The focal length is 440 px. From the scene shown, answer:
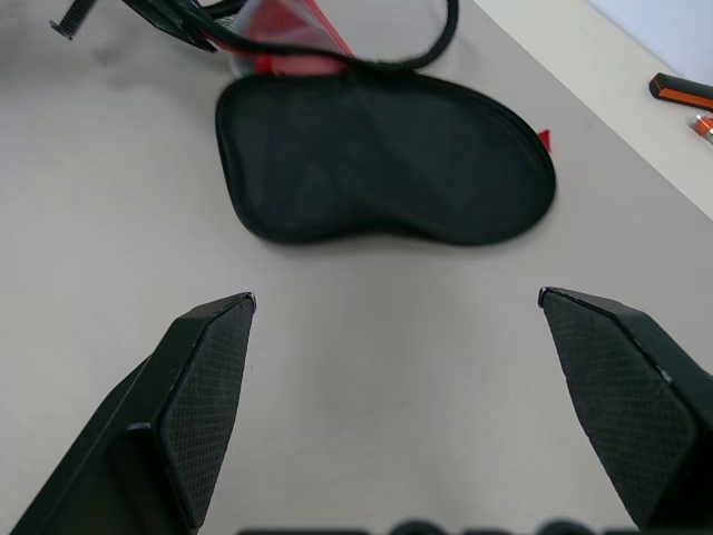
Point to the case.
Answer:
[384,156]

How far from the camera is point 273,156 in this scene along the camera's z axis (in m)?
0.29

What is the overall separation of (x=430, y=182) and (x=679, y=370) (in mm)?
255

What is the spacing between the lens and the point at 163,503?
0.211 feet

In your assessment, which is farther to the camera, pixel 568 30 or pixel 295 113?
pixel 568 30

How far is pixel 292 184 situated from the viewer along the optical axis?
0.28 meters

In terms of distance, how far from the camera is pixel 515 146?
346 mm

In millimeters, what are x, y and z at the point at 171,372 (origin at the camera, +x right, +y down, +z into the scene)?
(-27, 16, 66)

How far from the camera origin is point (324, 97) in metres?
0.33

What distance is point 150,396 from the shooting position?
2.46 inches

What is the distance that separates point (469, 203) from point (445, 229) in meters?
0.03

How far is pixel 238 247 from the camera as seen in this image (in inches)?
10.04

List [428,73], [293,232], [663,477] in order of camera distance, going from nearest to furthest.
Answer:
[663,477]
[293,232]
[428,73]

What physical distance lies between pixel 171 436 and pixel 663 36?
676 mm

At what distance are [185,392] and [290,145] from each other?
0.26m

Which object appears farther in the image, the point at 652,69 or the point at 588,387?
the point at 652,69

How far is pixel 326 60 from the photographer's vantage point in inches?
13.08

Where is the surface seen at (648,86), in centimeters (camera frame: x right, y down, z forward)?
(33.3, -20.2, 48.5)
